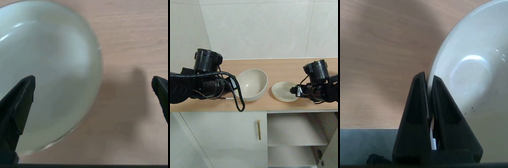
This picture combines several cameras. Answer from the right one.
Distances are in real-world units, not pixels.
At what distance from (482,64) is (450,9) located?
13.3 centimetres

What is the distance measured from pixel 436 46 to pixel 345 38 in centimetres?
12.1

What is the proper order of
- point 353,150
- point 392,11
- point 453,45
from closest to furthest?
point 453,45 < point 392,11 < point 353,150

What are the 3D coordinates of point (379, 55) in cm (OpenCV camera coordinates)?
(-5.2, -3.4, 17.5)

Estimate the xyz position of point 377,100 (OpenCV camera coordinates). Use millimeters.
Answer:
(-51, 18, 163)

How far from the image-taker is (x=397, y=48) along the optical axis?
190 millimetres

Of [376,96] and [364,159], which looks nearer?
[376,96]

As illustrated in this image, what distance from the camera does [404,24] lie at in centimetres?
20.2

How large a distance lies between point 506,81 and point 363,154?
884mm

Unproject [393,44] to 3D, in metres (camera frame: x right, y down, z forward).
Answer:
(-0.038, -0.049, 0.188)

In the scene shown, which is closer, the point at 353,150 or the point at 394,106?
the point at 394,106

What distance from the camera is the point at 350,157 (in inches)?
31.47

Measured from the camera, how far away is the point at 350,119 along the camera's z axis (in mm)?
147

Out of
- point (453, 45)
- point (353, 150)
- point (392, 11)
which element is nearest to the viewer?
point (453, 45)

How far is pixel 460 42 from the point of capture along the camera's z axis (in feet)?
0.467

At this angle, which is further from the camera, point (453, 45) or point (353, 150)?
point (353, 150)

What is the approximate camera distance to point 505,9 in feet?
0.405

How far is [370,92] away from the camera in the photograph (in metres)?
0.161

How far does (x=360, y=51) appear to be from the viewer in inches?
6.49

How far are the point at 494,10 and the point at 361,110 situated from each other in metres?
0.150

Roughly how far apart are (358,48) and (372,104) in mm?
63

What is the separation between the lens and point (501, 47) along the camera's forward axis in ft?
0.532

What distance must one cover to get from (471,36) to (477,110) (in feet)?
0.272
